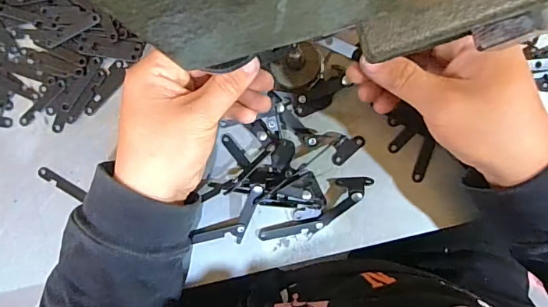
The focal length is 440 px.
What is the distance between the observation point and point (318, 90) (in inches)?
13.58

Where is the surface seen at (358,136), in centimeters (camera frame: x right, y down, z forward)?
(6.6, -1.3, 34.7)

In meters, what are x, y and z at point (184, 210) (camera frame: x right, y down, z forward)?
(-0.059, 0.038, 0.286)

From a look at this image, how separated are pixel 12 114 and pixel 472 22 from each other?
1.159ft

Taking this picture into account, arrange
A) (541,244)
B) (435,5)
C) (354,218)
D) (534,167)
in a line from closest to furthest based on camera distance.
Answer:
(435,5) → (534,167) → (541,244) → (354,218)

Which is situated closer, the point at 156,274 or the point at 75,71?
the point at 156,274

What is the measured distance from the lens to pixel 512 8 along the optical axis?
14.3 centimetres

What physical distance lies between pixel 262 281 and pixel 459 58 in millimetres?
327

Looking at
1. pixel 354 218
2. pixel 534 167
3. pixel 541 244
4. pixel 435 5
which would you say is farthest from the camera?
pixel 354 218

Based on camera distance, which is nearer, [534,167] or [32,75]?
[534,167]

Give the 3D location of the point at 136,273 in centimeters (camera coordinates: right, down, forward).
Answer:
(-8.7, 7.6, 27.5)

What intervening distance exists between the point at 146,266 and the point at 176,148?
80 millimetres

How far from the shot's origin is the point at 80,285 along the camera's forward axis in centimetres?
27.1

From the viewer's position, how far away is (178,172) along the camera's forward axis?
0.878 feet

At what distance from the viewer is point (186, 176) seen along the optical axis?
0.274m

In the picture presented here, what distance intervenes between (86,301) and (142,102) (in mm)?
129

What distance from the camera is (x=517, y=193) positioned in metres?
0.264

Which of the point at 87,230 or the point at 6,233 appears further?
the point at 6,233

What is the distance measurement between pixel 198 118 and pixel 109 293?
12.4 centimetres

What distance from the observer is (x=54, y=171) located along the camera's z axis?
361mm

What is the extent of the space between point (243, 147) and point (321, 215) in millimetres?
82

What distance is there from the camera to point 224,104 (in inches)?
10.77

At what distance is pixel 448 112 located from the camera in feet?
0.815
